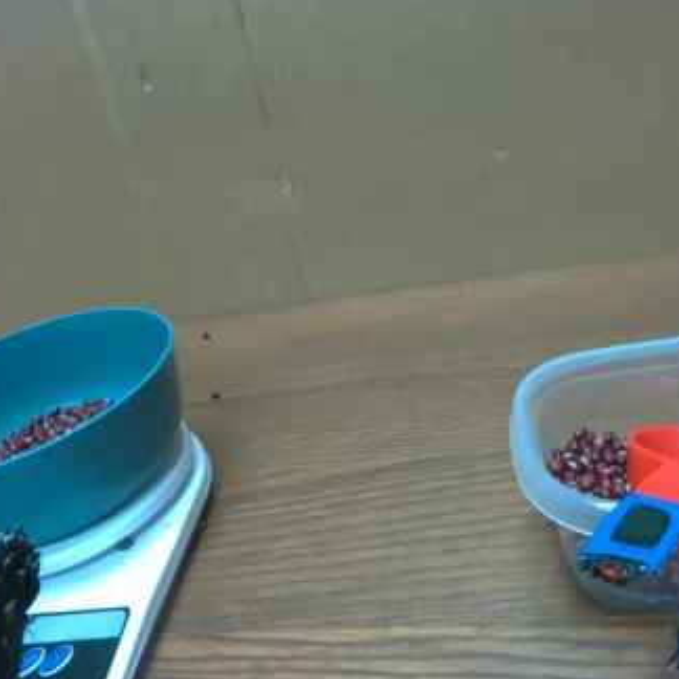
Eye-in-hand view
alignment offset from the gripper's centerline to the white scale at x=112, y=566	131mm left, then 185mm down.
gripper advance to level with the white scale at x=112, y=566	187mm.
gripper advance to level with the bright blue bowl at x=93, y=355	324mm.
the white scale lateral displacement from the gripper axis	131mm left.
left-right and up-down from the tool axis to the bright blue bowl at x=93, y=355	184mm left, then 136mm down.
